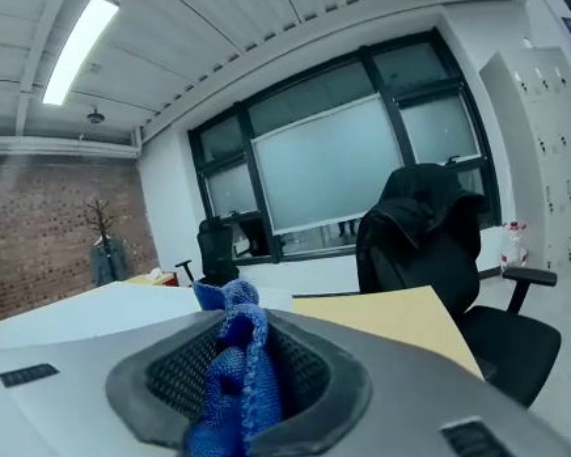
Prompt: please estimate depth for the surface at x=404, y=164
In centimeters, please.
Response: Around 196.9 centimeters.

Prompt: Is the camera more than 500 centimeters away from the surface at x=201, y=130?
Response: No

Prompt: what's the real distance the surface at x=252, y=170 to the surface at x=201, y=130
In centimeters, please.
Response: Approximately 122.0 centimeters.

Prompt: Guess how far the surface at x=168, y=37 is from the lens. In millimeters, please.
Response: 1159 millimeters or so.

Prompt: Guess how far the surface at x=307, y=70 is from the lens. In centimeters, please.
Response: Somewhere near 204.1 centimeters.

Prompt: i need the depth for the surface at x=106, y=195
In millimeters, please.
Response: Estimated at 2237 millimeters.

